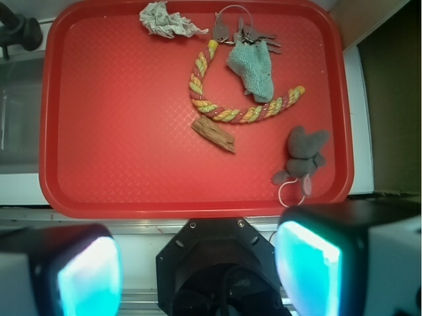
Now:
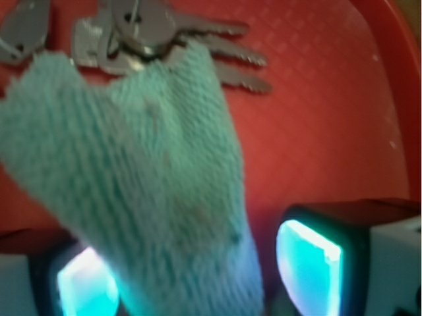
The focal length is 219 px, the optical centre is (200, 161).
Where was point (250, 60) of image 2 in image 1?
[276, 45]
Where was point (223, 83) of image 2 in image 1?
[268, 50]
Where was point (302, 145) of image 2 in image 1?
[289, 68]
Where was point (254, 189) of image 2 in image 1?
[274, 77]
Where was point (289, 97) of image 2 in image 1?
[286, 55]
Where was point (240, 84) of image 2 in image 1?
[273, 51]
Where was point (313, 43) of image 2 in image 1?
[297, 40]
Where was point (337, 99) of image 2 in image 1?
[303, 57]
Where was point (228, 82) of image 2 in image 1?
[270, 50]
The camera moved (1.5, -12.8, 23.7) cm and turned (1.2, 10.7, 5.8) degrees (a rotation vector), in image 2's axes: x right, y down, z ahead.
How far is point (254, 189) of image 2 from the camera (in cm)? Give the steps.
Same point in image 1: (274, 77)
Lens distortion: small
With the camera's turn undone = (274, 77) rotated by (-1.2, -10.7, -5.8) degrees = (222, 81)
Shift in y = 81 - 189 = -108 px
Pixels from centre = 81 - 161 = -80 px
Depth = (focal length * move down - pixels from centre * move ahead) / shift = (219 * (-12.8) - (-80) * 23.7) / (-108) = (-2803.2 - (-1896)) / (-108) = -907.2 / (-108) = 8.4 cm
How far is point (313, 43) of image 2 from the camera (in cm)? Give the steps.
Same point in image 1: (297, 40)
Lens distortion: too large to triangulate
Estimated depth ≈ 9.1 cm
